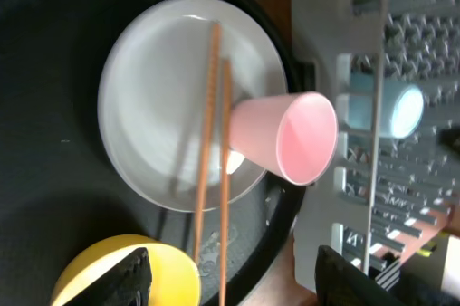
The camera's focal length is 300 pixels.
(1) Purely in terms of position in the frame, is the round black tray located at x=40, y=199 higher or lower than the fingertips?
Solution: Higher.
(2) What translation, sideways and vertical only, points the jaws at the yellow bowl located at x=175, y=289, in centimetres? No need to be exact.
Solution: Left by 6 cm and down by 16 cm.
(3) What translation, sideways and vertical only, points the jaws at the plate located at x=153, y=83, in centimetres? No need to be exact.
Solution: Left by 7 cm and up by 2 cm.
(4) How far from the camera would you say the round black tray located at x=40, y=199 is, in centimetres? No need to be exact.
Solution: 22 cm.
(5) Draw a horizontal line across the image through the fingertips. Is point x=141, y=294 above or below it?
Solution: Below.
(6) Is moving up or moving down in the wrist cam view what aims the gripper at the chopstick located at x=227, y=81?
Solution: Up.
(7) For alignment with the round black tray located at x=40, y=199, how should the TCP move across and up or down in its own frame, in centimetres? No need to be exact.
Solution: Left by 14 cm and down by 5 cm.
